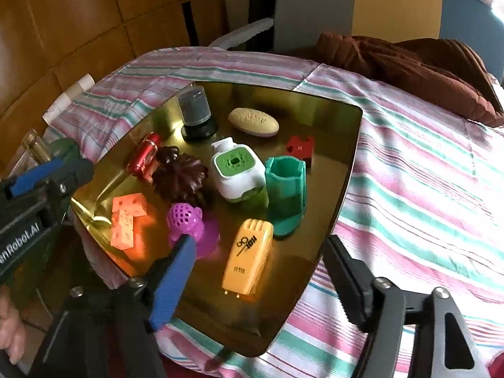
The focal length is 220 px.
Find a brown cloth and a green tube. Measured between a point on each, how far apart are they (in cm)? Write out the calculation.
Brown cloth: pixel (423, 69), depth ≈ 32.8 cm
Green tube: pixel (284, 191), depth ≈ 18.6 cm
Offset in the image plane ≈ 39.6 cm
Depth offset = 32.8 − 18.6 = 14.2 cm
Total distance = √(offset in the image plane² + depth offset²) = √(39.6² + 14.2²) = 42.1 cm
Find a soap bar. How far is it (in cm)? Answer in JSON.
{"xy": [253, 121], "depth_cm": 28.0}
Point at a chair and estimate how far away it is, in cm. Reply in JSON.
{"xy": [368, 4], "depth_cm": 61.2}
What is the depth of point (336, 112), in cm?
26.3
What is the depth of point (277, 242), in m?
0.205
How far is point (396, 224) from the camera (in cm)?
20.1
